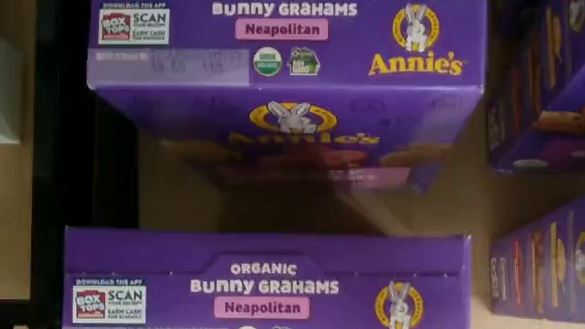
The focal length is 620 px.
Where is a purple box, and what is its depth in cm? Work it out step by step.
Location: (155, 298)
Endpoints: (64, 296), (470, 299)
Size in the image = √((470 - 64)² + (299 - 296)²) = 406 px
Actual size ≈ 13.5 cm
Depth = focal length × actual size / size in the image = 620 × 13.5 / 406 = 20.6 cm
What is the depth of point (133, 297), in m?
0.208
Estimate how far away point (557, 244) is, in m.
0.252
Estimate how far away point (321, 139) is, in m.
0.272
